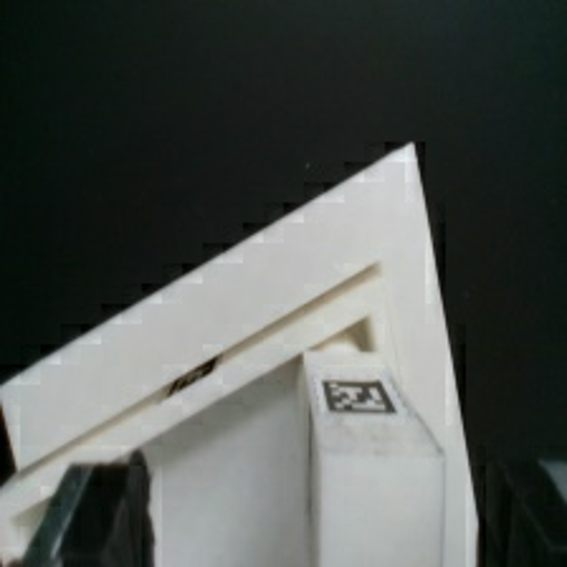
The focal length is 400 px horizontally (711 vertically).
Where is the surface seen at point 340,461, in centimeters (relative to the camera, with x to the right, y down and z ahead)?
(1.3, 2.5, 9.7)

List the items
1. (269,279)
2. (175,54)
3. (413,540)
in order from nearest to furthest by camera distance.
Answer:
1. (413,540)
2. (269,279)
3. (175,54)

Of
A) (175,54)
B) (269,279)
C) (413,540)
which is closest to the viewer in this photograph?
(413,540)

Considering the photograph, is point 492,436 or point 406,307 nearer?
point 406,307

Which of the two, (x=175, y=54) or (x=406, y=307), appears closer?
(x=406, y=307)

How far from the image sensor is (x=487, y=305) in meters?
0.187

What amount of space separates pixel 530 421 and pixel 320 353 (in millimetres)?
110

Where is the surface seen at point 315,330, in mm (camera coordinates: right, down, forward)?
(11, 11, 157)

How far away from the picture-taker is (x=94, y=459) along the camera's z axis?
16.1cm

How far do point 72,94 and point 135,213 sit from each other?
0.040 meters

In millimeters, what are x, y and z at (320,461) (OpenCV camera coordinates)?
(8, 25, 98)

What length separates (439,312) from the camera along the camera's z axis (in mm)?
157

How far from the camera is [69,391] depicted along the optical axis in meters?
0.157

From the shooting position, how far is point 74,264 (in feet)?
0.599

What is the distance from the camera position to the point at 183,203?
182 millimetres

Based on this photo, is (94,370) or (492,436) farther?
(492,436)

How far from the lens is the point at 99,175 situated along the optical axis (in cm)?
18.1

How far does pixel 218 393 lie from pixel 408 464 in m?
0.082

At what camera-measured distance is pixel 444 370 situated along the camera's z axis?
6.25 inches

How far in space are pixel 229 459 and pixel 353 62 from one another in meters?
0.117

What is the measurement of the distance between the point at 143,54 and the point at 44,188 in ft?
0.184

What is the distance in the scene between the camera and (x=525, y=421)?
7.49 inches

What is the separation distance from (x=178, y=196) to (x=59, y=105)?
0.057 metres
